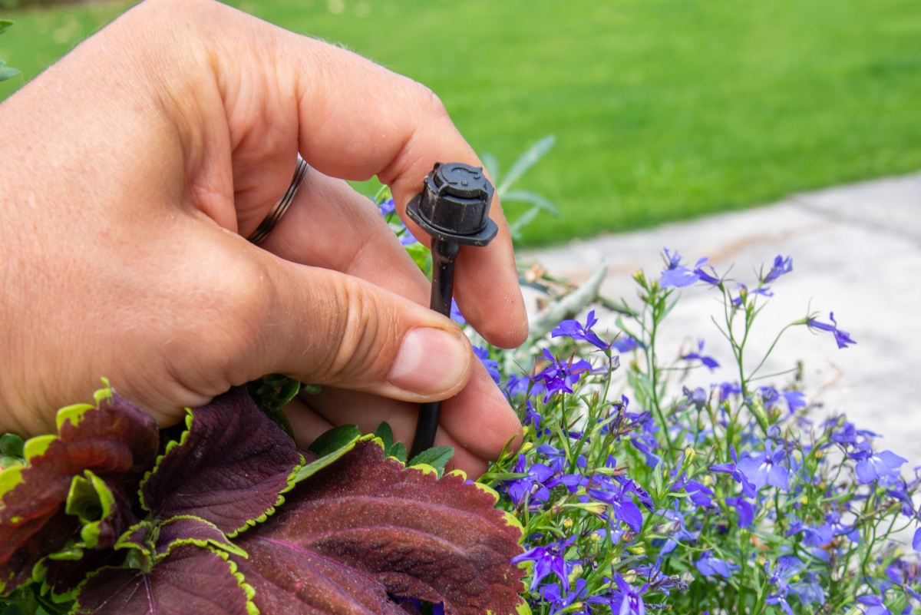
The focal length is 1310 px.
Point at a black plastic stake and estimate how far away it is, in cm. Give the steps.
Position in the image: (447, 231)
Edge pixels: (420, 452), (459, 162)
Apparent size = sqrt((459 - 420)^2 + (452 - 162)^2) = 293 px
Actual size: about 6.4 cm
Depth = focal length * actual size / apparent size = 1310 * 6.4 / 293 = 28.6 cm
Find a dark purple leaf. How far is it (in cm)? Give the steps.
Position in the image: (225, 467)
Edge pixels: (149, 509), (284, 431)
Apparent size = sqrt((284 - 149)^2 + (509 - 431)^2) = 156 px
Actual size: about 3.1 cm
Depth = focal length * actual size / apparent size = 1310 * 3.1 / 156 = 26.0 cm
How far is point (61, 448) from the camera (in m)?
0.23
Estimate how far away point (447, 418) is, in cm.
31.4
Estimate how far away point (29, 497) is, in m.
0.23
